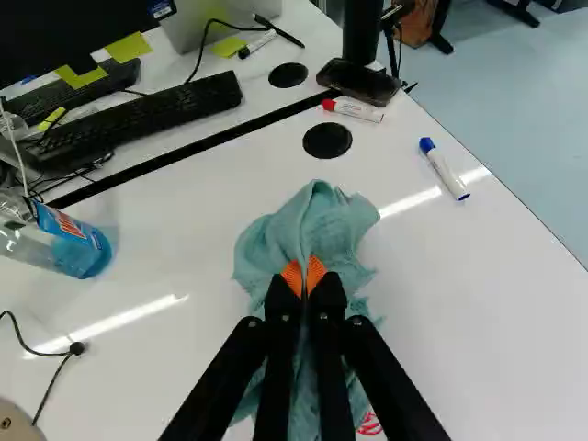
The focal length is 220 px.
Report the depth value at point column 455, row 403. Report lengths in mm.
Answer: 223
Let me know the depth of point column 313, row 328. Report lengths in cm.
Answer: 12.5
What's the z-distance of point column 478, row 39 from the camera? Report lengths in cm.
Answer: 170.3
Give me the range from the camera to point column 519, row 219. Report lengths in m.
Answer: 0.297
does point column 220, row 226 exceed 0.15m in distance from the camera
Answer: Yes
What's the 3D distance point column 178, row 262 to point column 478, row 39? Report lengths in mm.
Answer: 2640
